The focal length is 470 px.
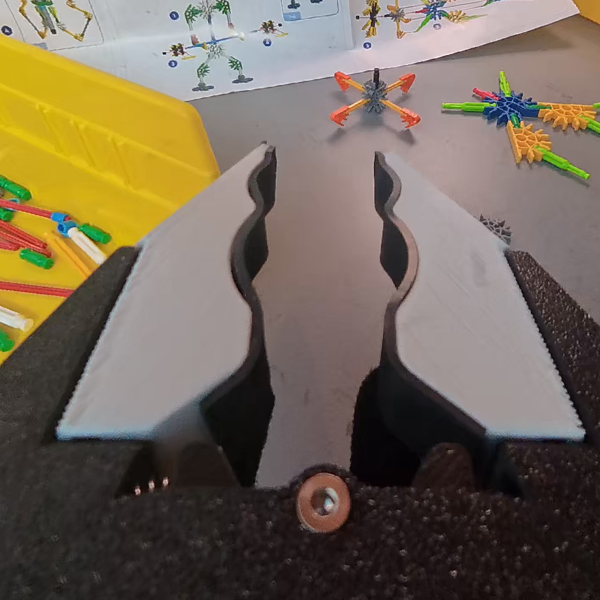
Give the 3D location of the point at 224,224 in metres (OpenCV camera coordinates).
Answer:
(-0.016, -0.018, 0.101)

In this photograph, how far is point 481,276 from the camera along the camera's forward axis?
0.087 m

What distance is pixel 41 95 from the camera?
0.201 metres

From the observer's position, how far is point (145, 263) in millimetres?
94

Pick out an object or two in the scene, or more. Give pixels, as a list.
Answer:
- dark snowflake connector (494, 227)

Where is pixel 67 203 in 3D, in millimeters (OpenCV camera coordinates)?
(-124, -56, 258)

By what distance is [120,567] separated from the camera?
0.055 metres

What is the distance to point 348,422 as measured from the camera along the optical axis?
203 mm

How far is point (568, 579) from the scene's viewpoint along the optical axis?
5.1 centimetres

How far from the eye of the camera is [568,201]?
0.257 metres

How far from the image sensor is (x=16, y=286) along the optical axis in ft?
0.785
